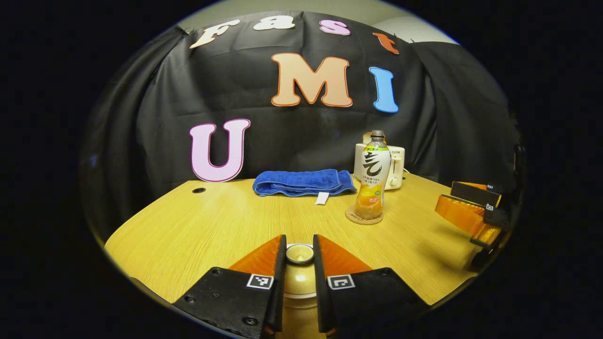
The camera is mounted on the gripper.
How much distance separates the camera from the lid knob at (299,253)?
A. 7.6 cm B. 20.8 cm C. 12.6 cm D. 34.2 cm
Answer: C
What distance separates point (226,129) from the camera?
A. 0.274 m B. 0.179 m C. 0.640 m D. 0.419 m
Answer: C
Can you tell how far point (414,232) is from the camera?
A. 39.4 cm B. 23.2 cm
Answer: B
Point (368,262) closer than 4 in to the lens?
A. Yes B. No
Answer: B
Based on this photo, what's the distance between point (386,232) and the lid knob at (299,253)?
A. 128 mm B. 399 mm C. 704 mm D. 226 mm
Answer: D
